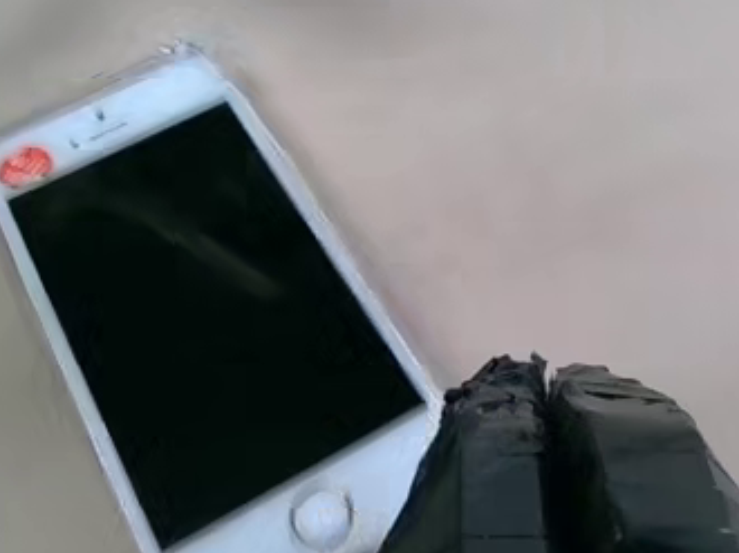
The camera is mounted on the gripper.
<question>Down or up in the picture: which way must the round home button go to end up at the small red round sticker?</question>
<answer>Up</answer>
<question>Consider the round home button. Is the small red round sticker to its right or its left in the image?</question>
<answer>Left</answer>
